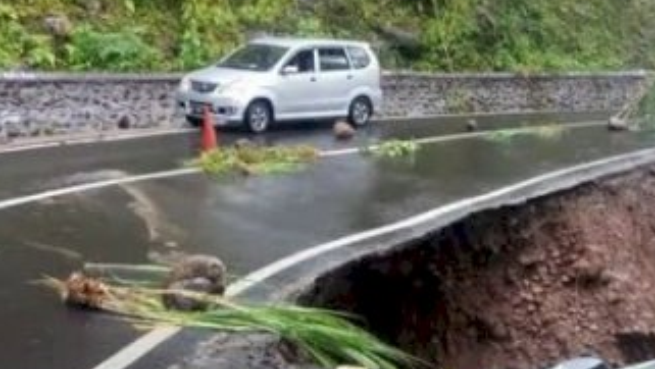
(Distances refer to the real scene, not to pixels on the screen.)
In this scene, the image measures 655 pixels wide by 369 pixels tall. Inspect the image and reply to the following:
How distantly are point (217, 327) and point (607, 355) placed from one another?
4875 millimetres

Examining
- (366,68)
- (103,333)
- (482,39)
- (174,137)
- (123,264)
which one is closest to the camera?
(103,333)

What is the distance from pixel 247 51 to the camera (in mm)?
20242

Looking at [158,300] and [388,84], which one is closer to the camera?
[158,300]

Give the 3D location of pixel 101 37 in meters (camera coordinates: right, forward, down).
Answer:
(-3.94, 20.32, -2.58)

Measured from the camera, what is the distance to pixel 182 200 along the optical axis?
474 inches

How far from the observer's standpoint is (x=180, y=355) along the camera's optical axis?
6726mm

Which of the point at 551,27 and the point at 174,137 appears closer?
the point at 174,137

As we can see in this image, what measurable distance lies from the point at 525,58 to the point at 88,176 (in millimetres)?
17995

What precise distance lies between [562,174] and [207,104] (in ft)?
23.1

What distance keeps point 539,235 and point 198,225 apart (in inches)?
140

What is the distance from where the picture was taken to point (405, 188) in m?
13.3

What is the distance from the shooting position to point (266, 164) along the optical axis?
48.4 feet

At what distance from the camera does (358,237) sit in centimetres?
1029

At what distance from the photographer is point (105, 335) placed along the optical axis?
7163mm

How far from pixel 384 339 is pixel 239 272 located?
1852 mm

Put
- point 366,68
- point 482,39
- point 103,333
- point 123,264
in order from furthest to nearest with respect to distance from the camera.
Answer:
point 482,39 → point 366,68 → point 123,264 → point 103,333

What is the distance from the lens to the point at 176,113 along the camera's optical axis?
2012cm

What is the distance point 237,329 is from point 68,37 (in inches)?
555

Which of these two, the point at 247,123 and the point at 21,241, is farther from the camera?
the point at 247,123

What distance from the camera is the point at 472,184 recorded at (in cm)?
1360

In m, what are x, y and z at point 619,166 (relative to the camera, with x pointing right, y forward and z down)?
(3.70, 14.11, -0.23)

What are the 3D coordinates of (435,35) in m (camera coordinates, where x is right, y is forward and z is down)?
(2.62, 27.30, -3.61)
